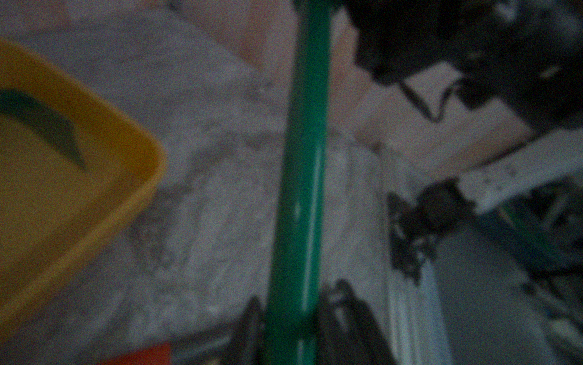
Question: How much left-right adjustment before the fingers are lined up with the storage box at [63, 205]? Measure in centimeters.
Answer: Left: 24.5 cm.

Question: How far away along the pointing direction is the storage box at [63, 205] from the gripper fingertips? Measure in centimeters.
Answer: About 13.0 cm.

